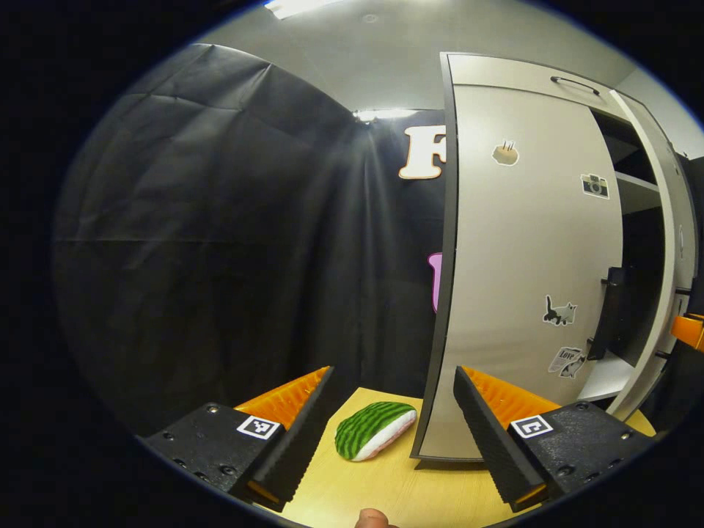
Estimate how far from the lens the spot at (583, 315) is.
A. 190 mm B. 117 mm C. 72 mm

A

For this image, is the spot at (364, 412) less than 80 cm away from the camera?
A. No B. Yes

B

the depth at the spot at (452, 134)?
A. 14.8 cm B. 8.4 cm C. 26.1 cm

C

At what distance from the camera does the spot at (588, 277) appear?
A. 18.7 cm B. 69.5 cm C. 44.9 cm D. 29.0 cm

A

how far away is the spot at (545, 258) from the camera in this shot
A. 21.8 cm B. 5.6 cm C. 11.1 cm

A

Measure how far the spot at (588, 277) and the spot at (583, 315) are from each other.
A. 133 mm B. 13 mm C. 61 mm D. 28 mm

C

